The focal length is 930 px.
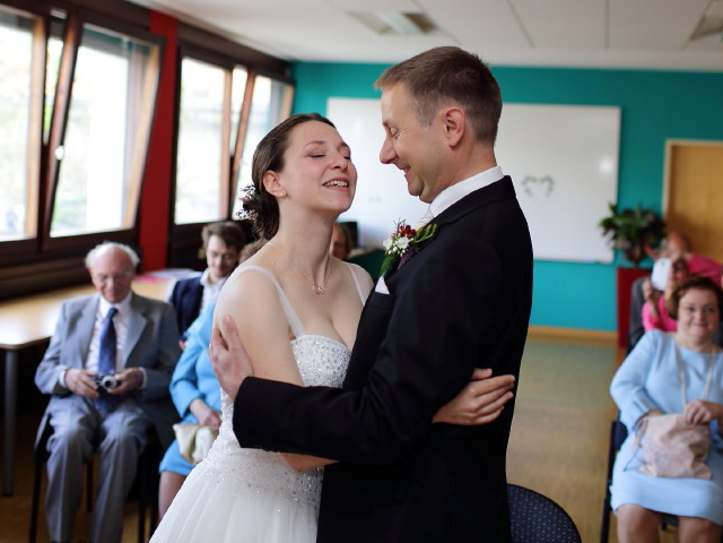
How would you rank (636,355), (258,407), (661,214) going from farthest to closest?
(661,214)
(636,355)
(258,407)

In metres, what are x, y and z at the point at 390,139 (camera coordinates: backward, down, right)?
(-1.61, -0.23, 0.05)

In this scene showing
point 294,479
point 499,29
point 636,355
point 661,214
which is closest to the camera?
point 294,479

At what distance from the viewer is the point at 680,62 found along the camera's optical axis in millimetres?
9798

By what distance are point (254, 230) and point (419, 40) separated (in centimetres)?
705

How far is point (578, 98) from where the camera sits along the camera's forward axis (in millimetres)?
10629

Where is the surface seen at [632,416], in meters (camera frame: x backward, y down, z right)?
(-3.79, 0.59, 1.11)

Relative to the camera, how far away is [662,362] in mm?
3940

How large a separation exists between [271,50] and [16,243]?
477 cm

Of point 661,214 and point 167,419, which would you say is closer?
point 167,419

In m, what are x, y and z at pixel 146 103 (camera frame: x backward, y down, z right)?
(-7.90, -1.41, -1.81)

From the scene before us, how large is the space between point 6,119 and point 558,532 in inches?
201

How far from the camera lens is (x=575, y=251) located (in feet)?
35.3

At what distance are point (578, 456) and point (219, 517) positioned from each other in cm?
439

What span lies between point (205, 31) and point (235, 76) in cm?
94

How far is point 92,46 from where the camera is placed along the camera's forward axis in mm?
7029

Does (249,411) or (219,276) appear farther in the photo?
(219,276)

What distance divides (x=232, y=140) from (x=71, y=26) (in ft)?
11.2

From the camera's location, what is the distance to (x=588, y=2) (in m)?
6.73

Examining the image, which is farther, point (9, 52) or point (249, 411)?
point (9, 52)

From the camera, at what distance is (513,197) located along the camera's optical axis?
1.59 m

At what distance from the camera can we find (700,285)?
3995 millimetres

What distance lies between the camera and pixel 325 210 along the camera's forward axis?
1.96m
